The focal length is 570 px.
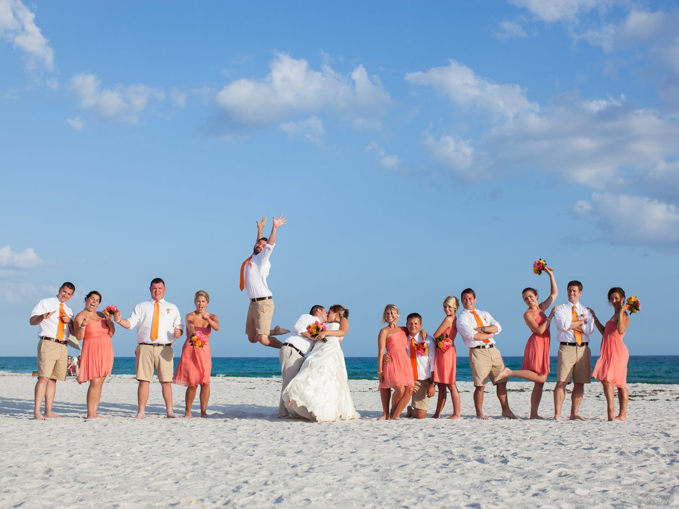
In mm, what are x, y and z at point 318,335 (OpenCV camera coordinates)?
(-340, 1317, 9212)

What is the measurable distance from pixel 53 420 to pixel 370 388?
13.7 meters

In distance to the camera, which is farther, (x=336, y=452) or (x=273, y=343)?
(x=273, y=343)

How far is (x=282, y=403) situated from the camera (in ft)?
31.0

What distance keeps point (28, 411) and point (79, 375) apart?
319 cm

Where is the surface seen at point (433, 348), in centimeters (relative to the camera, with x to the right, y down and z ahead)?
(155, 156, 936)

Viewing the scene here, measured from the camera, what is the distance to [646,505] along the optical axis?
415 centimetres

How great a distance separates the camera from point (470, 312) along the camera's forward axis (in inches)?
361

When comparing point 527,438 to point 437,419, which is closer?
point 527,438

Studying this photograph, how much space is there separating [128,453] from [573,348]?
6549mm

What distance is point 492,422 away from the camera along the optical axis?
28.2 feet

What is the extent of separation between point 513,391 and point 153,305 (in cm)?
1501

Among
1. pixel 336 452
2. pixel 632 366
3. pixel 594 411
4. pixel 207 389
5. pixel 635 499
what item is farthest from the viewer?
pixel 632 366

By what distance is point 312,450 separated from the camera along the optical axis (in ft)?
20.5

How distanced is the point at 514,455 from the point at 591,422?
11.2 feet

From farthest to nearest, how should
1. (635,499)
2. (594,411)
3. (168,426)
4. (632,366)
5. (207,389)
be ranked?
(632,366) → (594,411) → (207,389) → (168,426) → (635,499)

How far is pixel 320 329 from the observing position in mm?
9181

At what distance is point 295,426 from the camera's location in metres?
8.23

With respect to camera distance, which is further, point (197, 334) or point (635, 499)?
point (197, 334)

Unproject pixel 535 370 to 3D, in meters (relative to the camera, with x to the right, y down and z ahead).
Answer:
(3.11, 1.85, 9.01)

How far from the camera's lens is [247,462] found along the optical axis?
570cm

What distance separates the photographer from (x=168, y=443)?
6.79 meters

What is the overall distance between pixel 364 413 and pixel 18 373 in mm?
30371
